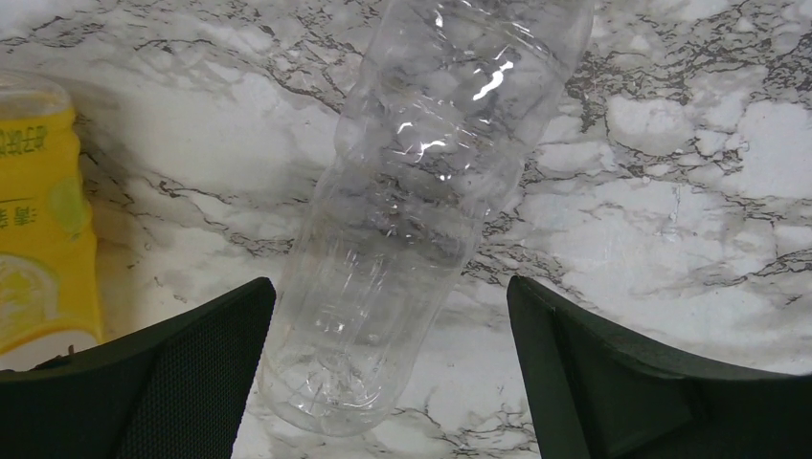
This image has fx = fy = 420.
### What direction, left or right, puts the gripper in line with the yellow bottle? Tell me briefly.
Pretty sure it's left.

